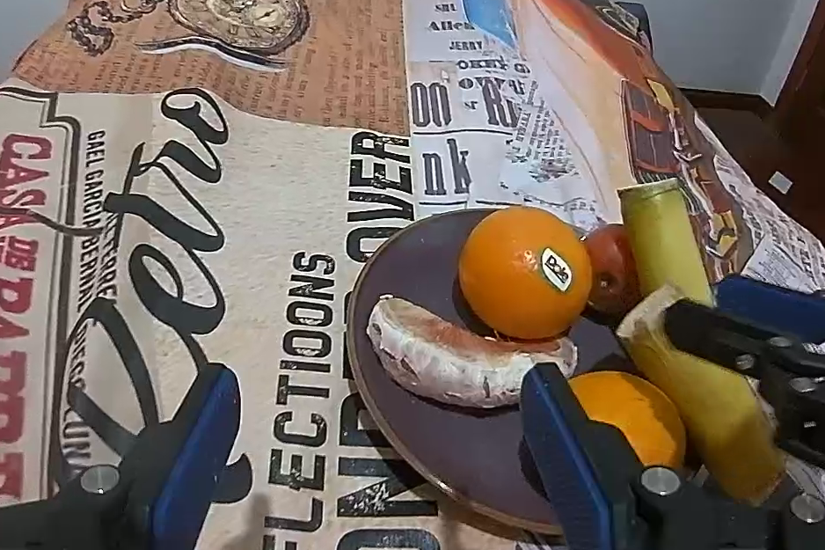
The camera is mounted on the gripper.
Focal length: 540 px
Width of the orange at column 525, row 267 greater than 1 inch? Answer yes or no.
Yes.

How far from the camera would you say the orange at column 525, row 267 is? No need to be exact. Don't use digits.
Nine inches.

Estimate, in the real 3D scene, the distance from the orange at column 525, row 267 to the dark plate at column 467, row 455. No need to be exact. Don't use digits.
Three inches.

